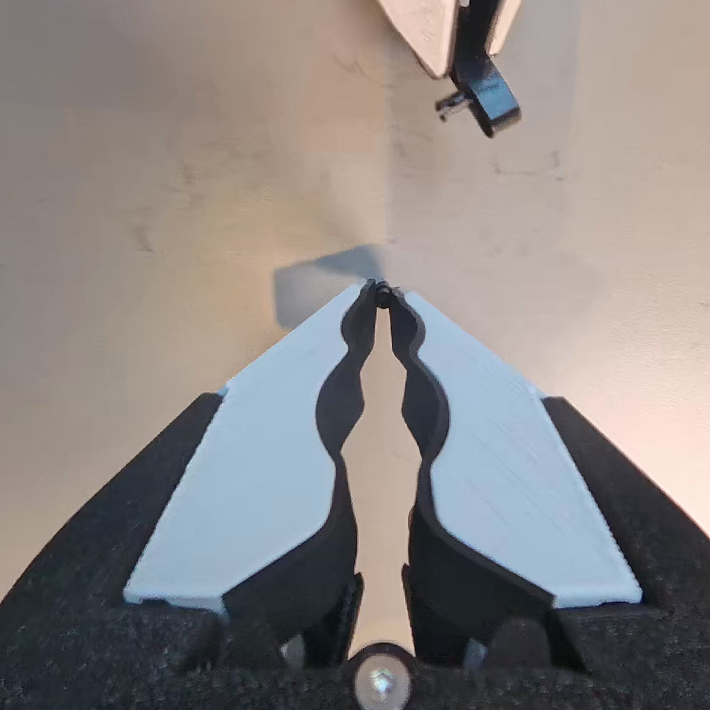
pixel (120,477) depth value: 8.2 centimetres
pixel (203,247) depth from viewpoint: 15.5 centimetres
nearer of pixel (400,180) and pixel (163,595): pixel (163,595)
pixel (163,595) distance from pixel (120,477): 2.2 centimetres
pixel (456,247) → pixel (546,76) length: 5.1 centimetres
